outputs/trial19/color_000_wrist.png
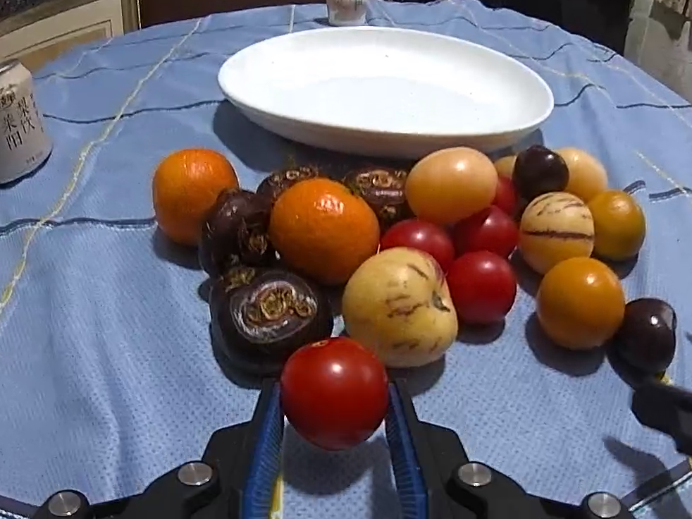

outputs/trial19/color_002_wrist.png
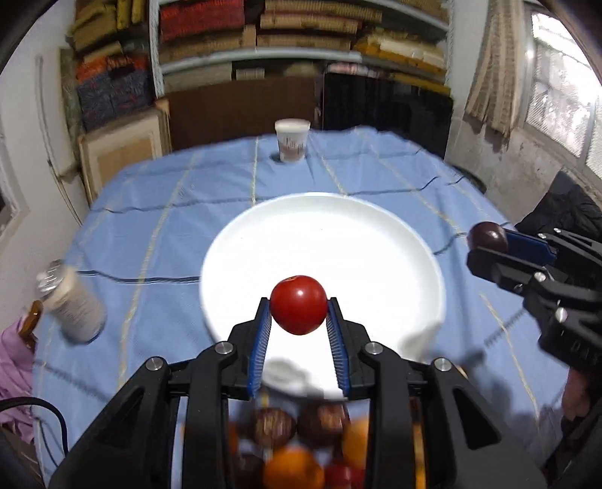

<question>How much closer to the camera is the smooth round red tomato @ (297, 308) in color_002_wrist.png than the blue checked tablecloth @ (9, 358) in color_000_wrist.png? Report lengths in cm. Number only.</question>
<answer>4.6</answer>
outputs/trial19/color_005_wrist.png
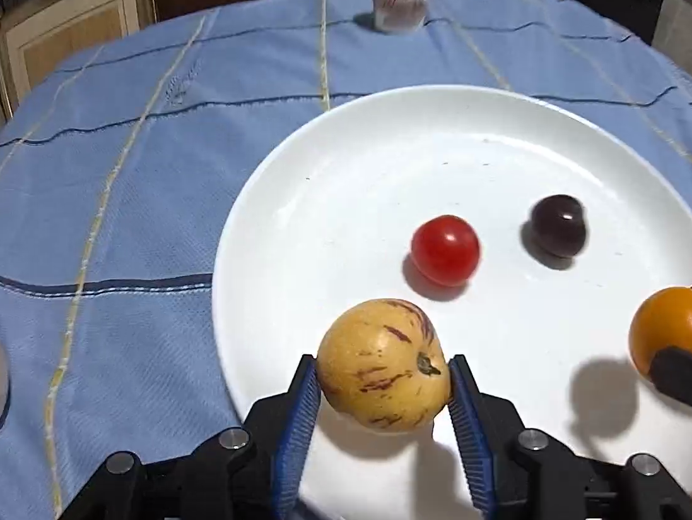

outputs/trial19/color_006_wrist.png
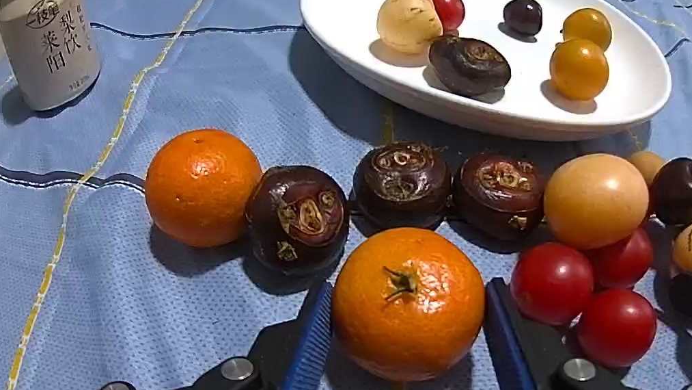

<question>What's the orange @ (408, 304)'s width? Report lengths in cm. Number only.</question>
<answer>4.2</answer>
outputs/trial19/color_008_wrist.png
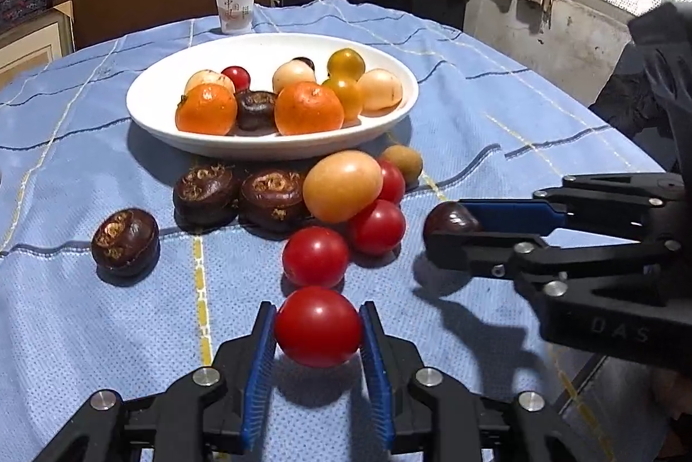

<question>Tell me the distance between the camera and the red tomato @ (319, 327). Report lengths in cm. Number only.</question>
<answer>10.5</answer>
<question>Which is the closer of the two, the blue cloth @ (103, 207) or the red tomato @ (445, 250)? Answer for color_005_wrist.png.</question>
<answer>red tomato</answer>
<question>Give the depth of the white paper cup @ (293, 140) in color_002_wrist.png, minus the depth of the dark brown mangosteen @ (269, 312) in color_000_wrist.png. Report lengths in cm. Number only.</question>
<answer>28.0</answer>
